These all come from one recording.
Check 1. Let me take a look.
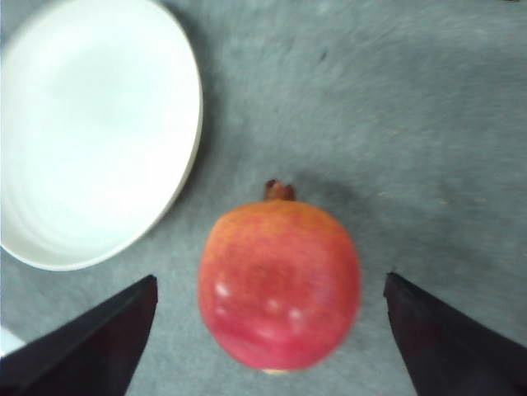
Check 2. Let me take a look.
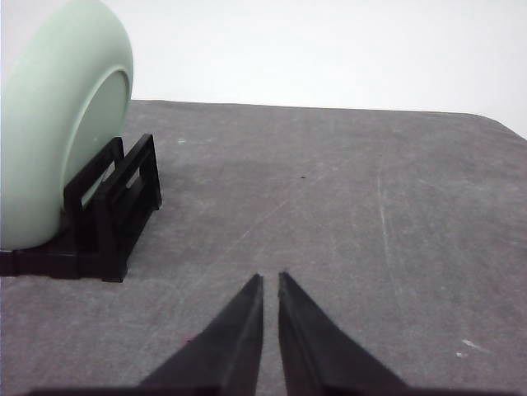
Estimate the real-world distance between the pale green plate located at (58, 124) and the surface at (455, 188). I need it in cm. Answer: 42 cm
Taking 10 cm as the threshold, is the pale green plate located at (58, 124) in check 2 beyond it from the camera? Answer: yes
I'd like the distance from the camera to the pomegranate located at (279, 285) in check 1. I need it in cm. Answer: 14 cm
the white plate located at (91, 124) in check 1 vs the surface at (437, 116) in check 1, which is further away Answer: the white plate located at (91, 124) in check 1
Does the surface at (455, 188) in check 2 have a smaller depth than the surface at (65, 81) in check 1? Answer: no
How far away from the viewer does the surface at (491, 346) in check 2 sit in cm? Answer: 26 cm
